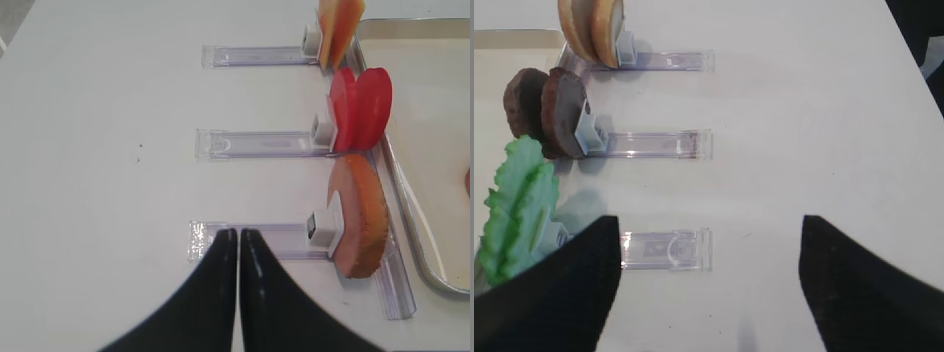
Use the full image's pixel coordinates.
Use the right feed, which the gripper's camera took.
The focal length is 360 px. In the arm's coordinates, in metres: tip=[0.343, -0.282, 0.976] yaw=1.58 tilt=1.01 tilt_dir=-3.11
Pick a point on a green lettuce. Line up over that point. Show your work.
Green lettuce: at (518, 206)
Where the gripper would land: (717, 347)
Gap right in the image ~ -0.134 m
Gap up in the image ~ 0.073 m
Image right, in the arm's axes = (cos(yaw), sin(yaw)) = (cos(1.58), sin(1.58)) = (-0.009, 1.000)
Image up, in the arm's axes = (-sin(yaw), cos(yaw)) = (-1.000, -0.009)
Move = gap right * image right + gap up * image up = -0.134 * (-0.009, 1.000) + 0.073 * (-1.000, -0.009) = (-0.072, -0.135) m
Goal = tip + move = (0.343, -0.282) + (-0.072, -0.135) = (0.271, -0.417) m
Length of the move = sqrt((-0.072)**2 + (-0.135)**2) = 0.153 m
Lined up to begin with (within 0.02 m)? 0.153 >= 0.02, so no
